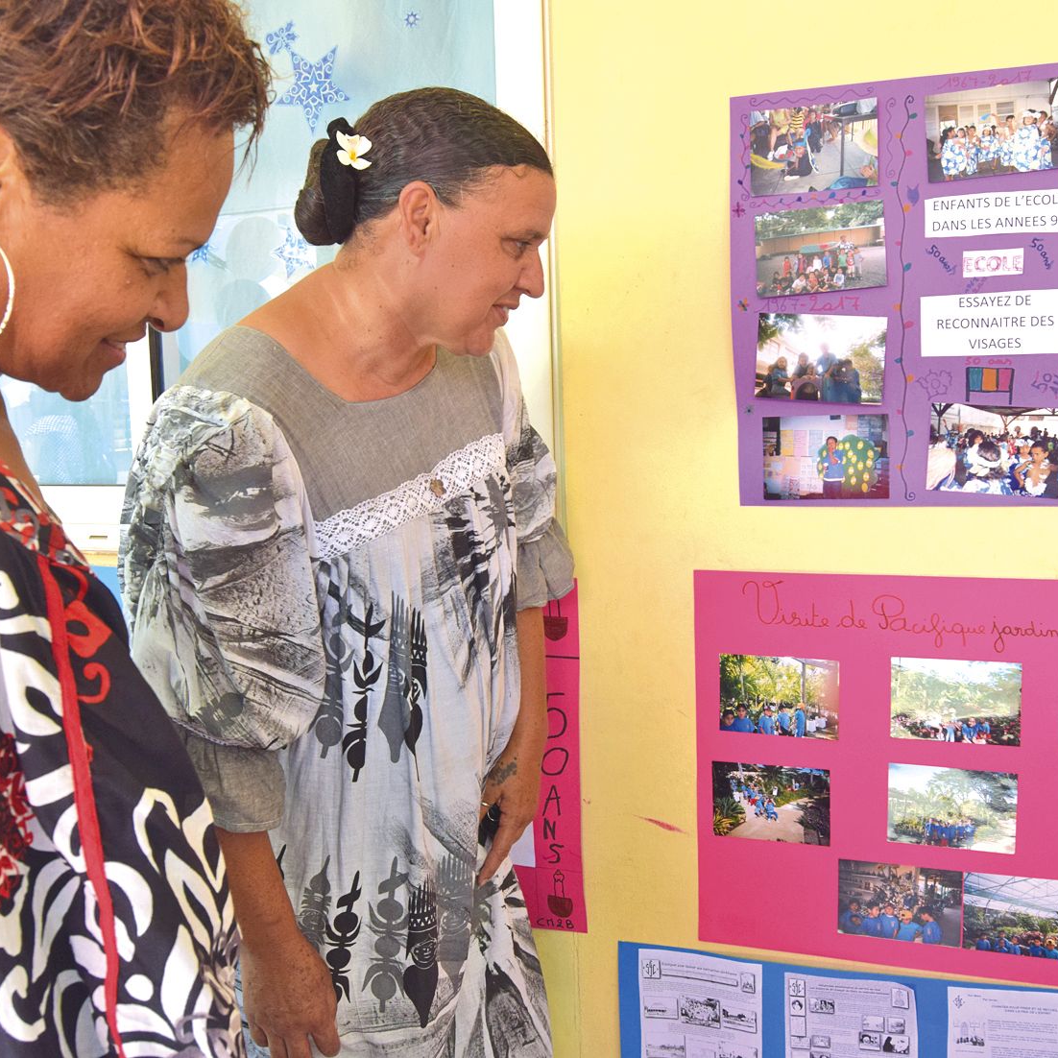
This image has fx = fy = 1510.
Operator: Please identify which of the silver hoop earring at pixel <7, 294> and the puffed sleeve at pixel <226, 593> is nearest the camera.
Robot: The silver hoop earring.
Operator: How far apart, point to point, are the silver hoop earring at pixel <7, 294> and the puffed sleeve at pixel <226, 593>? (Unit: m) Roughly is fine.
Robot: About 0.37 m.
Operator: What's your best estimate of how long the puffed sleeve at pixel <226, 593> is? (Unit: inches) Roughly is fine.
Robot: About 14 in.
